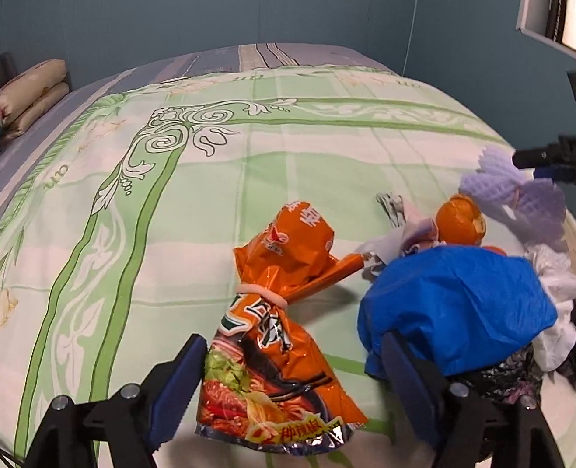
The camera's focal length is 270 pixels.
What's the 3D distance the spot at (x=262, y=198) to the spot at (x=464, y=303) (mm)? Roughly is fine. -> 189 millimeters
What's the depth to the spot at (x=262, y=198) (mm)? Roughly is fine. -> 243 millimeters
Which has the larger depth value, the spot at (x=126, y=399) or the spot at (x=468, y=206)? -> the spot at (x=468, y=206)
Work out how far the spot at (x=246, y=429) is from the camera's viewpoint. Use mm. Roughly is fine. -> 83 millimeters
